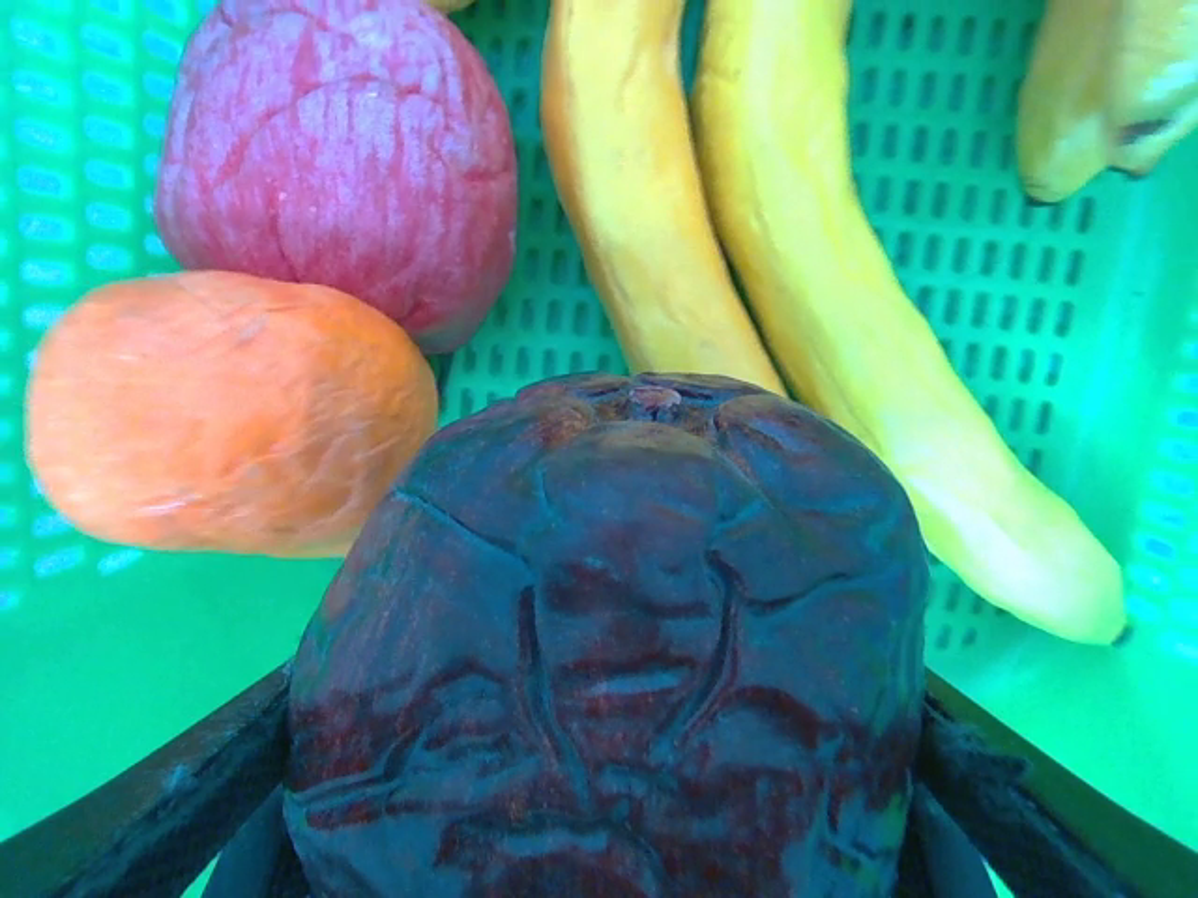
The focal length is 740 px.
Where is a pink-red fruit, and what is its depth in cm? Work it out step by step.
Pixel: (339, 150)
Edge pixels: (177, 90), (514, 208)
Size in pixels = √((514 − 177)² + (208 − 90)²) = 357 px
Physical size ≈ 5.9 cm
Distance from the camera = focal length × physical size ÷ size in pixels = 740 × 5.9 ÷ 357 = 12.2 cm
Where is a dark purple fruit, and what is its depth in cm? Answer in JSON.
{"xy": [618, 618], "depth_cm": 6.6}
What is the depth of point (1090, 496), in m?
0.175
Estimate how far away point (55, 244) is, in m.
0.123
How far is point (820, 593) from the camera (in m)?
0.071
